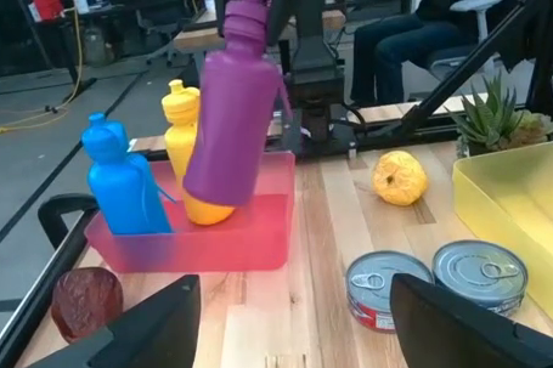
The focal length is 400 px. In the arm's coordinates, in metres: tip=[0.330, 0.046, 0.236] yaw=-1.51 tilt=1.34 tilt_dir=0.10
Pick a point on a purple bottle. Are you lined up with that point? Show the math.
Purple bottle: pixel (233, 115)
Going straight down, the gripper lands: below the picture
Gap right in the picture ~ -0.043 m
Gap up in the picture ~ 0.257 m
Picture right, in the arm's axes = (cos(yaw), sin(yaw)) = (cos(-1.51), sin(-1.51)) = (0.061, -0.998)
Picture up, in the arm's axes = (-sin(yaw), cos(yaw)) = (0.998, 0.061)
Move = gap right * picture right + gap up * picture up = -0.043 * (0.061, -0.998) + 0.257 * (0.998, 0.061) = (0.254, 0.059) m
Target = tip + move = (0.330, 0.046) + (0.254, 0.059) = (0.584, 0.105) m
Distance to move = sqrt(0.254**2 + 0.059**2) = 0.261 m
Lined up (within 0.02 m)? 0.261 >= 0.02, so no
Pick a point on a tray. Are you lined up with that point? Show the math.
Tray: pixel (238, 243)
Going straight down, the gripper lands: below the picture
Gap right in the picture ~ -0.073 m
Gap up in the picture ~ 0.280 m
Picture right, in the arm's axes = (cos(yaw), sin(yaw)) = (cos(-1.51), sin(-1.51)) = (0.061, -0.998)
Picture up, in the arm's axes = (-sin(yaw), cos(yaw)) = (0.998, 0.061)
Move = gap right * picture right + gap up * picture up = -0.073 * (0.061, -0.998) + 0.280 * (0.998, 0.061) = (0.275, 0.090) m
Target = tip + move = (0.330, 0.046) + (0.275, 0.090) = (0.605, 0.136) m
Distance to move = sqrt(0.275**2 + 0.090**2) = 0.289 m
Lined up (within 0.02 m)? 0.289 >= 0.02, so no
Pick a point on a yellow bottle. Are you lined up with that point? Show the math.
Yellow bottle: pixel (184, 128)
Going straight down, the gripper lands: below the picture
Gap right in the picture ~ -0.127 m
Gap up in the picture ~ 0.396 m
Picture right, in the arm's axes = (cos(yaw), sin(yaw)) = (cos(-1.51), sin(-1.51)) = (0.061, -0.998)
Picture up, in the arm's axes = (-sin(yaw), cos(yaw)) = (0.998, 0.061)
Move = gap right * picture right + gap up * picture up = -0.127 * (0.061, -0.998) + 0.396 * (0.998, 0.061) = (0.387, 0.151) m
Target = tip + move = (0.330, 0.046) + (0.387, 0.151) = (0.717, 0.197) m
Distance to move = sqrt(0.387**2 + 0.151**2) = 0.415 m
Lined up (within 0.02 m)? 0.415 >= 0.02, so no
